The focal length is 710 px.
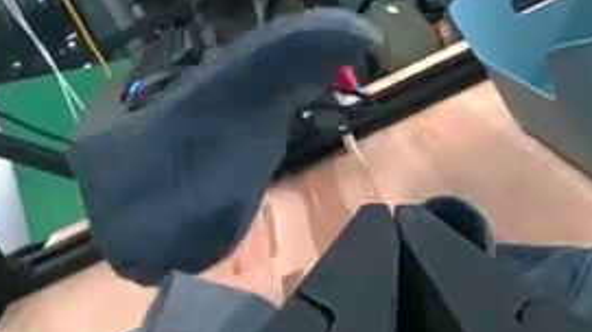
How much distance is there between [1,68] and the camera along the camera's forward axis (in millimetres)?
4011

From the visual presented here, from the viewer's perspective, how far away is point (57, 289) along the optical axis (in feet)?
2.629

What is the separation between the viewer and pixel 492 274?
0.262 feet

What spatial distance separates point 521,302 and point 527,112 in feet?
1.667

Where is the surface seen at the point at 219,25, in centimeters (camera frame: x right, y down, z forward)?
(-5.7, -10.6, 53.3)

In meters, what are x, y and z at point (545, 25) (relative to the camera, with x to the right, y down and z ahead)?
(0.235, -0.133, 0.650)

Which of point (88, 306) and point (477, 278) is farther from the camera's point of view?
point (88, 306)

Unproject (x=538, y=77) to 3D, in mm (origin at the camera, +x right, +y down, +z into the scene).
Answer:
(229, -83, 653)

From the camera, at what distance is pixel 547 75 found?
2.147 feet

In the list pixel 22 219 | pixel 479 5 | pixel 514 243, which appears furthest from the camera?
pixel 22 219

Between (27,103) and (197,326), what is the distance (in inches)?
151.30

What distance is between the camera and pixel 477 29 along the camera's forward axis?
2.095 ft

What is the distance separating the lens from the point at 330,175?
28.49 inches

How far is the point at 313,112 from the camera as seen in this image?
0.830 m

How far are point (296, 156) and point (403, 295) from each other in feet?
2.334

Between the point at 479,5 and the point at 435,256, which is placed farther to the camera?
the point at 479,5

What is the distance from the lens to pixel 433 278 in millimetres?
79

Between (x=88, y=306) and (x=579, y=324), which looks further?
(x=88, y=306)

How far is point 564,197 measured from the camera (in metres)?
0.491

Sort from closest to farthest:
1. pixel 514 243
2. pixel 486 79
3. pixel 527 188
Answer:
1. pixel 514 243
2. pixel 527 188
3. pixel 486 79

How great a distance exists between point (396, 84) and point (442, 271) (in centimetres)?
78.0

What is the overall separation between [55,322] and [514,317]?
0.711 metres

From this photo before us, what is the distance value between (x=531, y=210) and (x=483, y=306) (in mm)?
450
